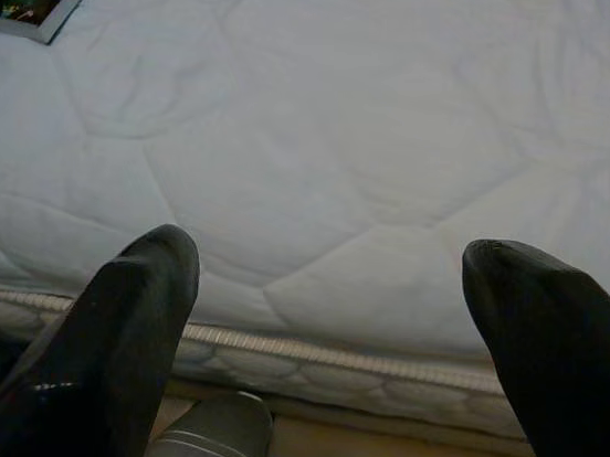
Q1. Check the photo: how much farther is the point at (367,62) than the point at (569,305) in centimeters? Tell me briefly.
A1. 24.7 cm, approximately.

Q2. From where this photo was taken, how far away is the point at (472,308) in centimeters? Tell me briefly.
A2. Around 10.2 cm.

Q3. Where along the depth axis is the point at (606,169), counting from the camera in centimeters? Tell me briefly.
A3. I'd say 29.7 cm.

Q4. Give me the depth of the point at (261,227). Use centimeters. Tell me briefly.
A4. About 27.5 cm from the camera.

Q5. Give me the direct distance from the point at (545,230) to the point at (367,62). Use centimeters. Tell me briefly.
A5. Around 16.3 cm.

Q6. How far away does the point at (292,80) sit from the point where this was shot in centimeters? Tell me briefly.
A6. 30.4 cm, roughly.

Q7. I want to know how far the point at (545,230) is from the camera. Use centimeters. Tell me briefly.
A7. About 28.1 cm from the camera.

